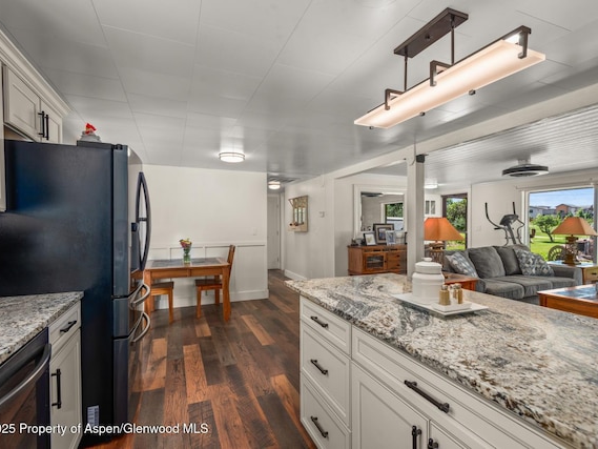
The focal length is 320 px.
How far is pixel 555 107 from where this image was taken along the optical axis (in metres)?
2.30

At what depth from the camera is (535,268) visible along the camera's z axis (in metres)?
4.77

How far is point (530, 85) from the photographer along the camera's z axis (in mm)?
2101

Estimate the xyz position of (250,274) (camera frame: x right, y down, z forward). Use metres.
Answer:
(-0.83, 0.88, 5.54)

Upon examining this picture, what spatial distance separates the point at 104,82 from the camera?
7.00ft

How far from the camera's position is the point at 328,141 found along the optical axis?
359 centimetres

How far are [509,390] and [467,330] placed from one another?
491mm

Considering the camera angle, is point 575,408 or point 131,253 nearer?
point 575,408

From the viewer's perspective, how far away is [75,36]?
1637 millimetres

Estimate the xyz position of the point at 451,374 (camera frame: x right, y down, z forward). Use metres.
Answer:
(0.43, 0.43, 0.88)

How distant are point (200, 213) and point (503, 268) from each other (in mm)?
4906

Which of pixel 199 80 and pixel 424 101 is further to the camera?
pixel 199 80

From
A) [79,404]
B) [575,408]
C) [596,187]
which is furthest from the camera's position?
[596,187]

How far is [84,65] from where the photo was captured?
6.32 feet

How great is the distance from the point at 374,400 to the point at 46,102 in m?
2.72

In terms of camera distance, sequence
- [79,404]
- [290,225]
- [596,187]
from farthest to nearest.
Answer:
1. [290,225]
2. [596,187]
3. [79,404]

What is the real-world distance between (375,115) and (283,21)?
25.6 inches

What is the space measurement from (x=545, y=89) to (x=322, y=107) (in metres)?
1.60

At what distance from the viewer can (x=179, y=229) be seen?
5176 mm

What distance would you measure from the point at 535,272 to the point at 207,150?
5.13 metres

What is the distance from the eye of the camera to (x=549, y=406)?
2.24 ft

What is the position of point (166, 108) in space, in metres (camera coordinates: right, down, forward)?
(-1.07, -0.93, 2.61)

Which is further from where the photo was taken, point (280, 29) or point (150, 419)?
point (150, 419)
